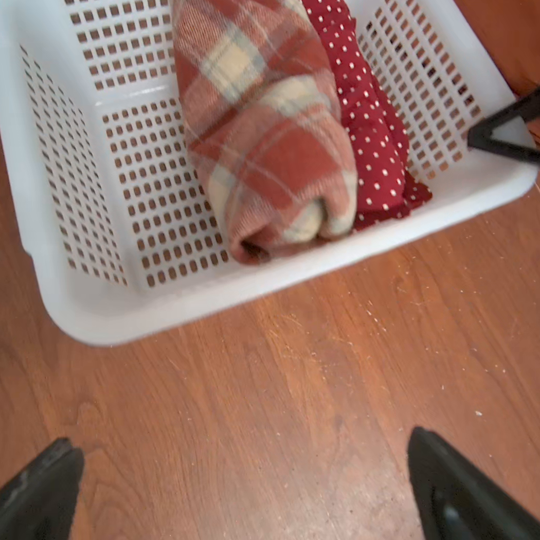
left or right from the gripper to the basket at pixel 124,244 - left
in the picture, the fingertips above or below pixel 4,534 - above
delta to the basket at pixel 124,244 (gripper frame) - left: 11.0 centimeters, then down: 4.6 centimeters, then forward: 21.0 centimeters
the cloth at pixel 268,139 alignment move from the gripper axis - right: 1.2 centimeters, then up: 4.6 centimeters
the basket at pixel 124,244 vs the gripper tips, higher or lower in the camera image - higher
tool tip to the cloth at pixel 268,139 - 17.3 centimeters
